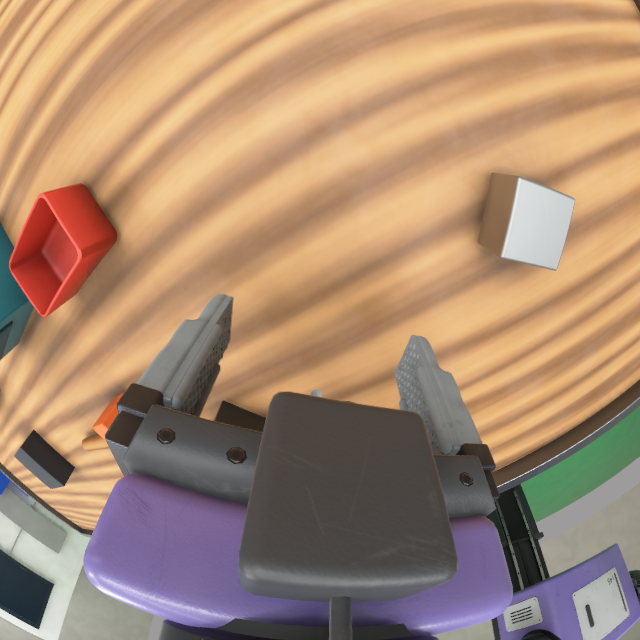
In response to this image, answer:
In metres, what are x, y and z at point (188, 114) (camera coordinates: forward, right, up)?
(0.142, -0.081, 0.127)

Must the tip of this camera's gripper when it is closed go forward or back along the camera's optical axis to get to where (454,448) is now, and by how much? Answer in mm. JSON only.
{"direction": "back", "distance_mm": 68}

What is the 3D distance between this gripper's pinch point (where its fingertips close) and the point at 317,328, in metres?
0.057

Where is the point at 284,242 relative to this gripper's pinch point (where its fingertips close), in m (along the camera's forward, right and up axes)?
(0.026, -0.022, 0.058)

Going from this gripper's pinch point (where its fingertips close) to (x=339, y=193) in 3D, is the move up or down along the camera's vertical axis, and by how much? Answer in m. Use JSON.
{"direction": "up", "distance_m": 0.085}

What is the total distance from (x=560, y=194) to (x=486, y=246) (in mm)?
61

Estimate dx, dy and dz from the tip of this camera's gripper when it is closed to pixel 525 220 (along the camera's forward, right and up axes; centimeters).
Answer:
(-2.2, 11.7, 6.6)

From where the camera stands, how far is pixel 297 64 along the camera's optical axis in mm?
128

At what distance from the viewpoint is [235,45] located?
12.0 cm

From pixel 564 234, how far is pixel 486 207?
0.181 ft

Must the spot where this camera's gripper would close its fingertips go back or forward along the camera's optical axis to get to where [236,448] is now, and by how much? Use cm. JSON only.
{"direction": "back", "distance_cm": 9.4}

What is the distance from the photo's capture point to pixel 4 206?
0.520ft

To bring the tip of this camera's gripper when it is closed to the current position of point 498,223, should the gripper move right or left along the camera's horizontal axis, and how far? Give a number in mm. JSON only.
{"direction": "right", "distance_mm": 106}

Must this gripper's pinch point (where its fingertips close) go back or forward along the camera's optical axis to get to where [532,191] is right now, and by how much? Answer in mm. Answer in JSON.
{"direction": "back", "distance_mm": 31}

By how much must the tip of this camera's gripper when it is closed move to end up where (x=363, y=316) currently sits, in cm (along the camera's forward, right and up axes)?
(5.1, 3.1, 1.2)

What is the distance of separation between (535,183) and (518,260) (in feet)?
0.156

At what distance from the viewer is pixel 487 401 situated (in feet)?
0.821

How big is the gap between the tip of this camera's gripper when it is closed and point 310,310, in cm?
5.3

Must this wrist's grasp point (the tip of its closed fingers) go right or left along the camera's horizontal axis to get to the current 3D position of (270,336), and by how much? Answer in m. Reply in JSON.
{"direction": "left", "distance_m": 0.036}

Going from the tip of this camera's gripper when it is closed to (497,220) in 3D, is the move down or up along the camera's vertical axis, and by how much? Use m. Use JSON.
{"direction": "up", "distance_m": 0.069}
